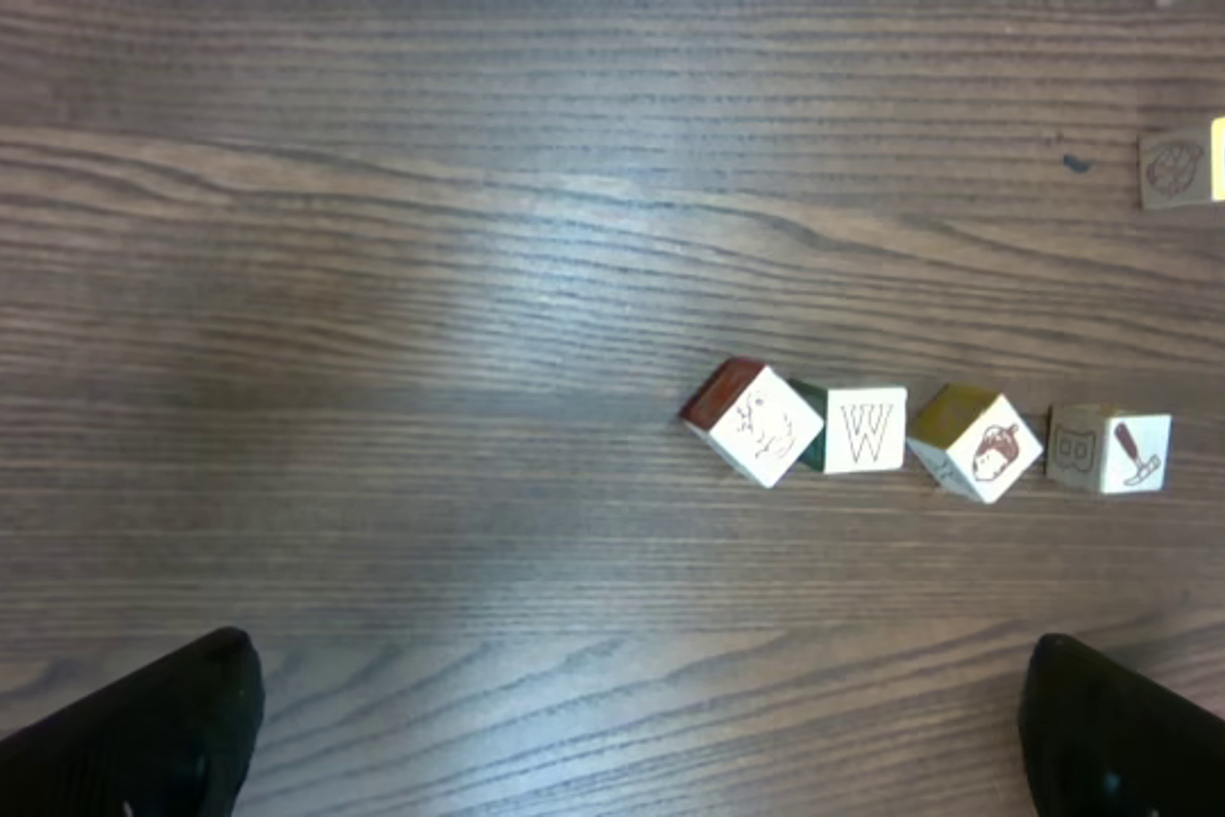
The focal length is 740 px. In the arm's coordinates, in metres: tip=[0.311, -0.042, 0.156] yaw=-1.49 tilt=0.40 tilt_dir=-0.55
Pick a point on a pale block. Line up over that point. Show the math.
Pale block: at (1110, 441)
Going straight down, the gripper lands at: (512, 442)
Error right in the picture ≈ 0.222 m
Error up in the picture ≈ -0.001 m
Picture right, in the arm's axes = (cos(yaw), sin(yaw)) = (cos(-1.49), sin(-1.49)) = (0.081, -0.997)
Picture up, in the arm's axes = (-sin(yaw), cos(yaw)) = (0.997, 0.081)
Move = error right · picture right + error up · picture up = 0.222 · (0.081, -0.997) + (-0.001) · (0.997, 0.081) = (0.017, -0.221) m
New position = tip + move = (0.311, -0.042) + (0.017, -0.221) = (0.328, -0.263) m
Distance to move = √(0.017² + (-0.221)²) = 0.222 m
Already lined up (within 0.02 m)? 0.222 ≥ 0.02, so no
